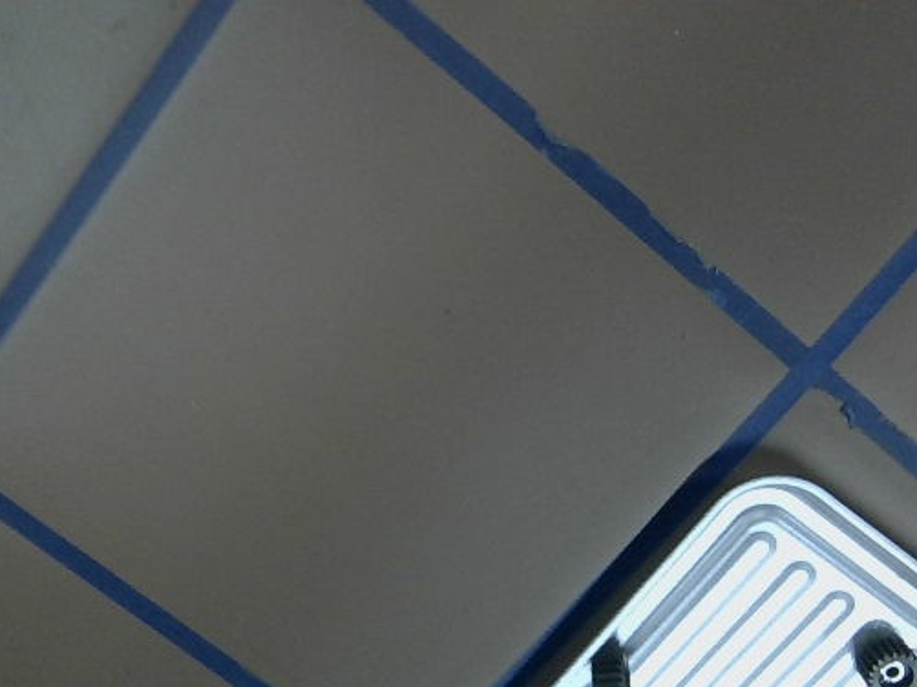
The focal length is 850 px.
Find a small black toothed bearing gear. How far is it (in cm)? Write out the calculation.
Pixel: (890, 667)
Opposite edges: (864, 678), (907, 645)
Size in the image = √((907 - 864)² + (678 - 645)²) = 54 px
Real size ≈ 2.1 cm
Distance from the camera = focal length × real size / size in the image = 850 × 2.1 / 54 = 33.1 cm
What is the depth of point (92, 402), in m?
0.324
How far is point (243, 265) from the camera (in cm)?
30.9
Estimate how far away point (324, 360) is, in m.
0.316
